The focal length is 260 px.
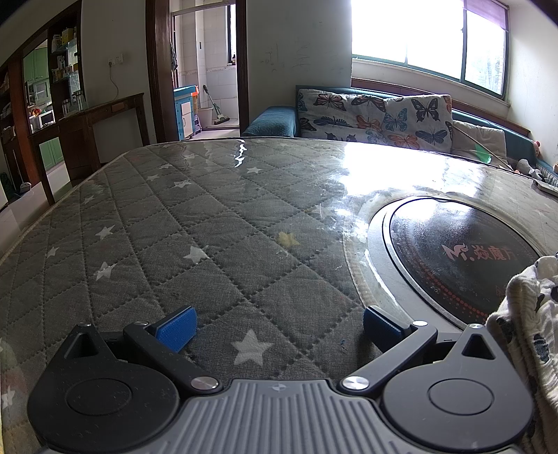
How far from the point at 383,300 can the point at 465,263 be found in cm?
10.7

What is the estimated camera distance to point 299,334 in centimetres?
14.6

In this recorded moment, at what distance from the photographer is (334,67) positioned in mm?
1535

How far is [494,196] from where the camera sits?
0.320 metres

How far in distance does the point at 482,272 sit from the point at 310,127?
1.520 m

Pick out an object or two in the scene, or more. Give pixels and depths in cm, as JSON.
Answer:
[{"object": "table", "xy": [209, 217], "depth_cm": 24.6}, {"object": "round black induction burner", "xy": [453, 250], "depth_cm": 20.9}]

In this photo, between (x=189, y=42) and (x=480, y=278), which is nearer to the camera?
(x=480, y=278)

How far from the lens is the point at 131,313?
152mm

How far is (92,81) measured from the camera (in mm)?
1566

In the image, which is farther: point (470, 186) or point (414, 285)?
point (470, 186)

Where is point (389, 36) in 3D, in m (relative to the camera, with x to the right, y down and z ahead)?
(1.078, -2.074, 1.766)

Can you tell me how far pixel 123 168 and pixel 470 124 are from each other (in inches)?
83.94

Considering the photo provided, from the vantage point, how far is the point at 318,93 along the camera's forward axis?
147.7 cm

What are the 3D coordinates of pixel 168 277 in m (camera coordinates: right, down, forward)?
(-0.084, 0.023, 0.181)

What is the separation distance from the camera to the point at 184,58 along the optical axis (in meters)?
2.993

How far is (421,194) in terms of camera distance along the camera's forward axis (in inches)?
11.79

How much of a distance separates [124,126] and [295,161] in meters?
2.234

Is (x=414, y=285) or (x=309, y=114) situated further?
(x=309, y=114)
